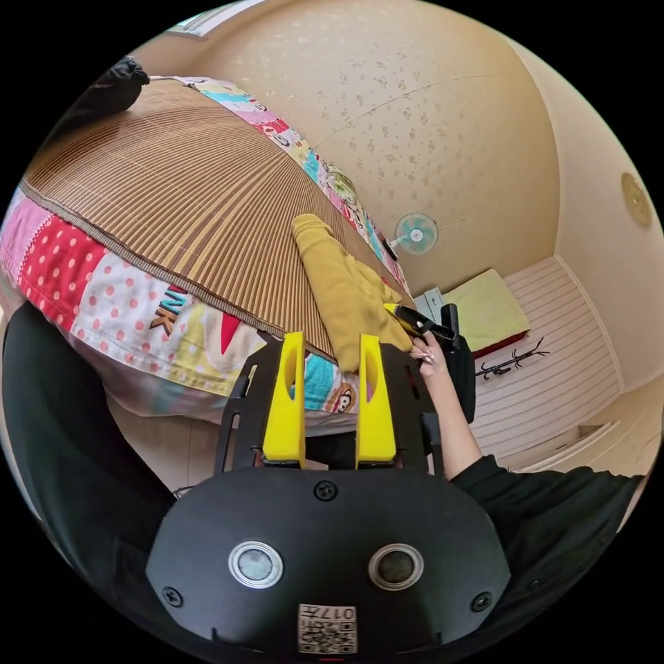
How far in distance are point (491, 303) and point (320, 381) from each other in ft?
8.942

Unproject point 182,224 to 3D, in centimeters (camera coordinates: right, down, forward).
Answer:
(-19.5, -14.6, 17.8)

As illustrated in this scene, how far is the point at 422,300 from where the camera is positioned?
2536 mm

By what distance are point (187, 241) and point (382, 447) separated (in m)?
0.280

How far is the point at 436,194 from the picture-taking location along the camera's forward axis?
143.3cm

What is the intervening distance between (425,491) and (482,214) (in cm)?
263.7

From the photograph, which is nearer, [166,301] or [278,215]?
[166,301]

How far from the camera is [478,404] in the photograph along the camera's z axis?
2.075 m

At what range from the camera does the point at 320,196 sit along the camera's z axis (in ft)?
2.393

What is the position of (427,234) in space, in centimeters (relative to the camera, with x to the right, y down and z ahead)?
(81.2, -92.9, 147.9)

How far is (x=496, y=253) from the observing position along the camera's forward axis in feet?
6.483

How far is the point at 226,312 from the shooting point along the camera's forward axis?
207mm

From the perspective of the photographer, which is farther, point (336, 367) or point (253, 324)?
point (336, 367)

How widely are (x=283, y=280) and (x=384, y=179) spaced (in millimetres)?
1740

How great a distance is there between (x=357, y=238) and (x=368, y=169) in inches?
38.27

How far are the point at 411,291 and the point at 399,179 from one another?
1515 millimetres

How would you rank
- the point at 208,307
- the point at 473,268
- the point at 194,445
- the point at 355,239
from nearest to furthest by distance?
the point at 208,307 < the point at 194,445 < the point at 355,239 < the point at 473,268

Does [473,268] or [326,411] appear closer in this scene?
[326,411]

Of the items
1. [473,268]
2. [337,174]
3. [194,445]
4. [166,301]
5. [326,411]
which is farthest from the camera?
[473,268]

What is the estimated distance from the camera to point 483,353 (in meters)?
2.076

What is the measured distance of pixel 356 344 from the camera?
13.54 inches

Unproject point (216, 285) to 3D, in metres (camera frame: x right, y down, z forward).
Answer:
(-0.141, -0.064, 0.203)

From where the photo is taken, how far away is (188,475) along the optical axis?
1.731 feet
